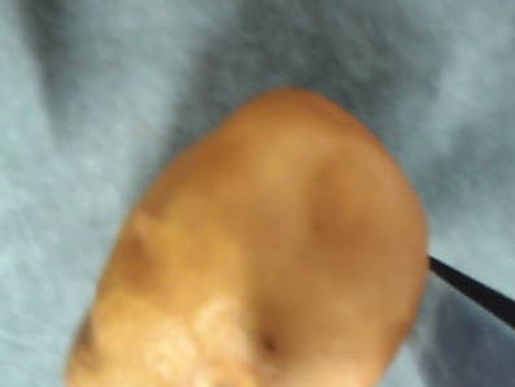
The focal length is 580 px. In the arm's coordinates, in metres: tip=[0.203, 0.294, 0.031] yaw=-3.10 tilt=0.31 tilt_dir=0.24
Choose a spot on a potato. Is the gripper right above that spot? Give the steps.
Potato: at (258, 277)
Where the gripper would land: (196, 251)
Offset right in the image: about 0.020 m
Offset up in the image: about 0.020 m (measured in the arm's xy plane; from this camera angle, the point appears below the landing spot)
Image right, in the arm's axes = (cos(yaw), sin(yaw)) = (cos(-3.10), sin(-3.10)) = (-0.999, -0.042)
Image up, in the arm's axes = (-sin(yaw), cos(yaw)) = (0.042, -0.999)
Move = offset right * image right + offset up * image up = 0.020 * (-0.999, -0.042) + 0.020 * (0.042, -0.999) = (-0.019, -0.021) m
Goal = tip + move = (0.203, 0.294) + (-0.019, -0.021) = (0.184, 0.273) m
Length of the move = sqrt((-0.019)^2 + (-0.021)^2) = 0.028 m
Lined up (within 0.02 m)? 0.028 >= 0.02, so no
